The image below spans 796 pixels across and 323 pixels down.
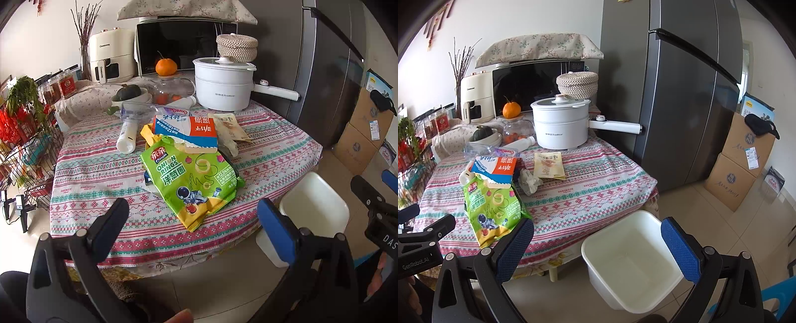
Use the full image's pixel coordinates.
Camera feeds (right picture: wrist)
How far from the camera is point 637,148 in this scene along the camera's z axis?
2.095ft

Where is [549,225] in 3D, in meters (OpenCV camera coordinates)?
(-0.103, 0.108, 0.302)

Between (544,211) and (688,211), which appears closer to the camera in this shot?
(544,211)

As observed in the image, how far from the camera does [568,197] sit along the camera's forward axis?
378 mm

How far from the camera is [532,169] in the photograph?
466mm

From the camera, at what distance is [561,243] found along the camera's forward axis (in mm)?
293

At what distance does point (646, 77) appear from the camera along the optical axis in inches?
18.65

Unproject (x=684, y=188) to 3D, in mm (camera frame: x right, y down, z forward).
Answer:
(584, 93, 914)

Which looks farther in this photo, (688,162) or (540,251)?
(688,162)

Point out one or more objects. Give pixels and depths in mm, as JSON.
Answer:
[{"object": "grey fridge", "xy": [684, 94], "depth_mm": 499}, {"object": "crumpled tissue", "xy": [528, 181], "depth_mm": 349}, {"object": "beige packet", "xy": [549, 165], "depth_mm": 455}, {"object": "white empty bin", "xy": [629, 258], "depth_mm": 442}]

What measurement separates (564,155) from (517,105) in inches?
12.09

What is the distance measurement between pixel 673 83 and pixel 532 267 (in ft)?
2.37

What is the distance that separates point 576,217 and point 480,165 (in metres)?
0.27

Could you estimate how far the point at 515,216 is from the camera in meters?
0.28

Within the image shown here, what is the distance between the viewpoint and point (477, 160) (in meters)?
0.31

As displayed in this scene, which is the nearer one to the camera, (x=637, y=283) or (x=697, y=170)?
(x=637, y=283)

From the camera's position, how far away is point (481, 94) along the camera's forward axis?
54.9 centimetres

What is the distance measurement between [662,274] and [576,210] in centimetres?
34.1
